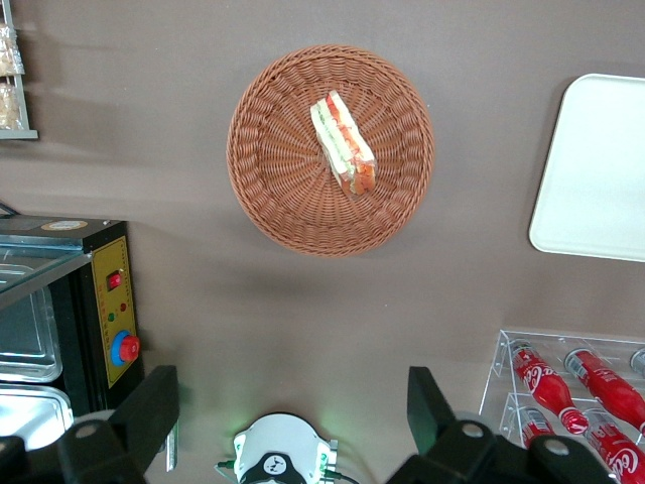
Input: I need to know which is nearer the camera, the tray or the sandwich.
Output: The sandwich
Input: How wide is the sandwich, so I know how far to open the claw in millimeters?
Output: Around 52 millimetres
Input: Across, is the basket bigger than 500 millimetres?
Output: No
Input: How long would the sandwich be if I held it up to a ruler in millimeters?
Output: Around 149 millimetres
